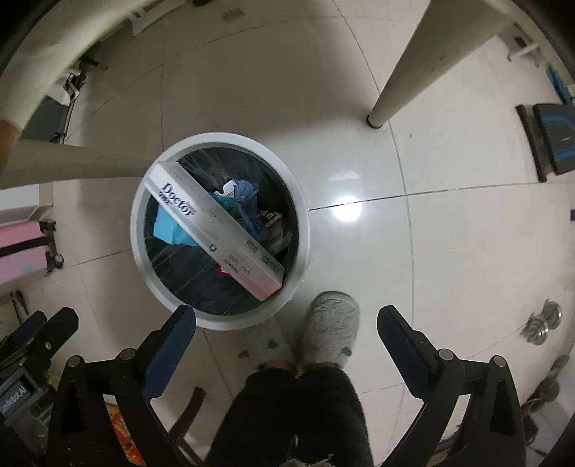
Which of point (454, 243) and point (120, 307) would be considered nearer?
point (454, 243)

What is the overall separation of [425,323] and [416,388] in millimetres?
613

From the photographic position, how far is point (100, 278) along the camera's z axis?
618mm

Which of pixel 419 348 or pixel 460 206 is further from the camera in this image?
pixel 460 206

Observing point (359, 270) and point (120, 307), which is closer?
point (359, 270)

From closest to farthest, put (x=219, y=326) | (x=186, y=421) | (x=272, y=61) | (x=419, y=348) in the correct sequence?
(x=419, y=348), (x=219, y=326), (x=272, y=61), (x=186, y=421)

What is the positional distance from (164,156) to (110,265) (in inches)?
23.95

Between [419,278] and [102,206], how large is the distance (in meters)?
1.020

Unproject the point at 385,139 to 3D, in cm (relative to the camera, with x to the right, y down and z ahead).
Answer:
(24.2, -25.5, 46.0)

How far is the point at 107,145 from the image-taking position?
530 mm

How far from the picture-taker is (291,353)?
55.2cm

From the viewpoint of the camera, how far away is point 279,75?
453 millimetres

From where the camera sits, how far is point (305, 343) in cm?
51.8

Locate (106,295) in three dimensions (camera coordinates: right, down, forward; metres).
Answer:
(-0.691, 0.198, 0.628)

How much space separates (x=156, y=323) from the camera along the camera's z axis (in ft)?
2.011

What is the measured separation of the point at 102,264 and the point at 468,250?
1209 millimetres

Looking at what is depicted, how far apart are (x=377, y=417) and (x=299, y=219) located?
2.862ft

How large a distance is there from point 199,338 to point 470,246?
2.800ft

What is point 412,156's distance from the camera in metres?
0.459

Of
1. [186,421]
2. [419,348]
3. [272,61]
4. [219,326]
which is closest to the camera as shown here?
[419,348]

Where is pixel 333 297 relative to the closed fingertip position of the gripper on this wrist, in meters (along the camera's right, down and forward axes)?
(0.111, 0.090, 0.380)

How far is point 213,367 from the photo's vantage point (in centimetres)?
61.8

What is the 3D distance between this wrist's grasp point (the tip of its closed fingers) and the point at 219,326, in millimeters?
183

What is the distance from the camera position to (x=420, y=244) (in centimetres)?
49.5

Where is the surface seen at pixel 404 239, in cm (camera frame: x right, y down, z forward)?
(29.5, -1.1, 49.8)

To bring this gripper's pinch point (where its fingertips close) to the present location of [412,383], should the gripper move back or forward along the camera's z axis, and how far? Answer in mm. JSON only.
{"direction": "back", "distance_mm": 61}

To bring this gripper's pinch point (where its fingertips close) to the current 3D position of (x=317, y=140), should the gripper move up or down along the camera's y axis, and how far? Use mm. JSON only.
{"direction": "up", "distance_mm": 280}
